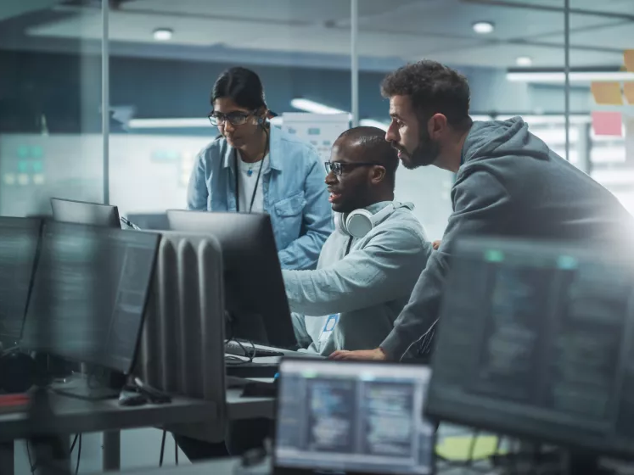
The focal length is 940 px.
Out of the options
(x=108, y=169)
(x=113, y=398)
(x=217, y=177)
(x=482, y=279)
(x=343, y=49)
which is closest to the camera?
(x=482, y=279)

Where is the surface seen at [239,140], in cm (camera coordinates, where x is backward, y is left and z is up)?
(-317, 26, 33)

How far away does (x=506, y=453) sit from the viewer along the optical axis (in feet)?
4.56

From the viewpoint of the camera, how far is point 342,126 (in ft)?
14.9

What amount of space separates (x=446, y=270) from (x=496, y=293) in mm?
752

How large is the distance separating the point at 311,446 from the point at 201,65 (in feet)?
12.1

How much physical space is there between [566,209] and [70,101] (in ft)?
9.66

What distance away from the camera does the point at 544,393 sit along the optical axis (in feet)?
4.11

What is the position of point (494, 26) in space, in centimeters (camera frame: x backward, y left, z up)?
(-517, -98, 116)

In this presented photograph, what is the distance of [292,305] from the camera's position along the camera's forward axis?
7.95 ft

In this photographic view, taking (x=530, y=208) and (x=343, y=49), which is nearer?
(x=530, y=208)

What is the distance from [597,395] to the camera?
121 centimetres

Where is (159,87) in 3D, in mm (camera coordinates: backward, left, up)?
(-4755, 797, 760)

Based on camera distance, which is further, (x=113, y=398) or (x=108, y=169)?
(x=108, y=169)

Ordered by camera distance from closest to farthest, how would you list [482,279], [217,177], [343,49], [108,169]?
1. [482,279]
2. [217,177]
3. [108,169]
4. [343,49]

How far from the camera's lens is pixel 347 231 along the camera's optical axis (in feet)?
8.35

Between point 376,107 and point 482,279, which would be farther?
point 376,107

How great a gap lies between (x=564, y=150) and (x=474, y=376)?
12.8 feet

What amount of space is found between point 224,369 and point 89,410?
29 centimetres

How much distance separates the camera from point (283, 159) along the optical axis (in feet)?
11.0

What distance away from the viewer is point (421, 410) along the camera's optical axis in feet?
4.53

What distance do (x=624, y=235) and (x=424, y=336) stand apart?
0.52 metres

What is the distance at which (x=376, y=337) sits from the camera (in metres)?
2.47
